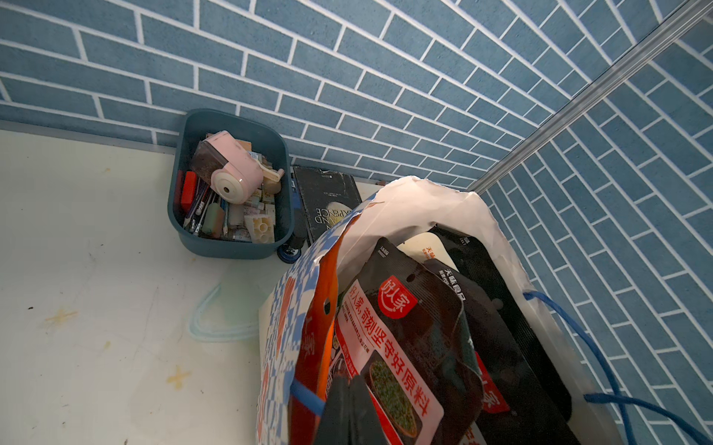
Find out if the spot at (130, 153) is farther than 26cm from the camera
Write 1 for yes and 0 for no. 1
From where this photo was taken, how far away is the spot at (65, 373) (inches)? around 10.1in
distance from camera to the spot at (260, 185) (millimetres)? around 414mm
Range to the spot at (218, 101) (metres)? around 0.410m
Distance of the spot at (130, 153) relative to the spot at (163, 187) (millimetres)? around 74mm
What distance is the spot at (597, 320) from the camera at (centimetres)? around 61.0cm
